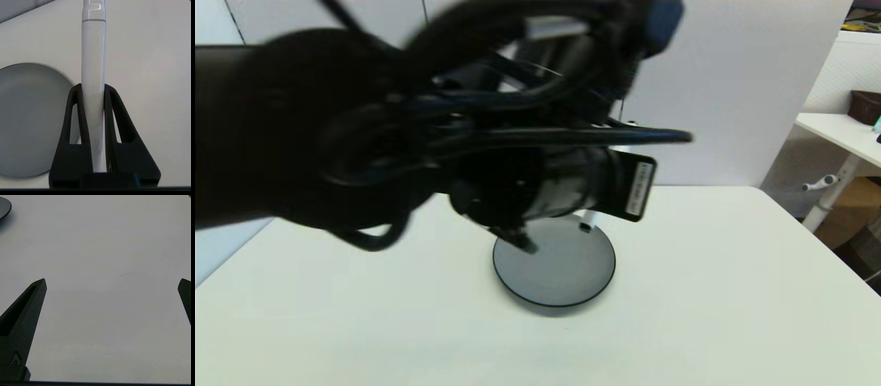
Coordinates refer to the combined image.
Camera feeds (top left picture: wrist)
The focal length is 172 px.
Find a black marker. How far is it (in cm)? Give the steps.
Position in the image: (93, 66)
Endpoints: (81, 85), (104, 86)
Size in the image = sqrt((104 - 81)**2 + (86 - 85)**2) = 23 px
Real size ~ 1.5 cm
Depth = focal length * real size / size in the image = 172 * 1.5 / 23 = 11.2 cm
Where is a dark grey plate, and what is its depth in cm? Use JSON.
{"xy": [14, 119], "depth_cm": 33.9}
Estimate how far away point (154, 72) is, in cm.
39.8
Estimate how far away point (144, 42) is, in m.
0.430
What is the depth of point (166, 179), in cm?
31.1
